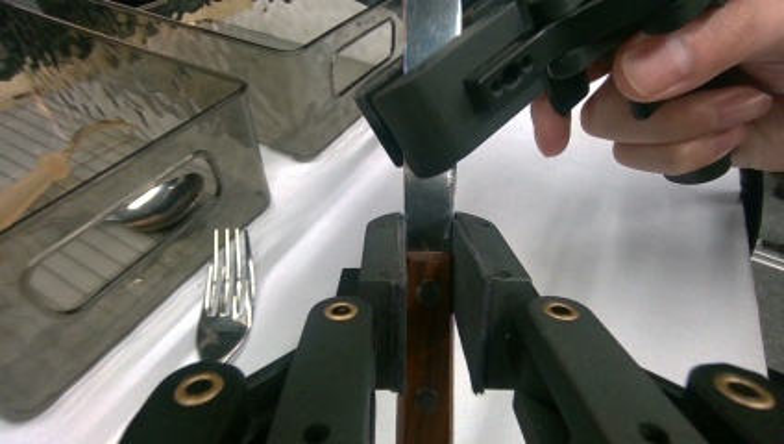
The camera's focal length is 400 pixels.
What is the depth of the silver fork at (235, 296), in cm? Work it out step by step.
True size: about 2.6 cm
Endpoints: (203, 291), (254, 299)
Size in pixels = sqrt((254 - 203)^2 + (299 - 291)^2) = 52 px
Depth = focal length * true size / size in pixels = 400 * 2.6 / 52 = 20.0 cm
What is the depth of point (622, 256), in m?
0.225
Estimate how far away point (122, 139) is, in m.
0.281
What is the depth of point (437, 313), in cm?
8.9
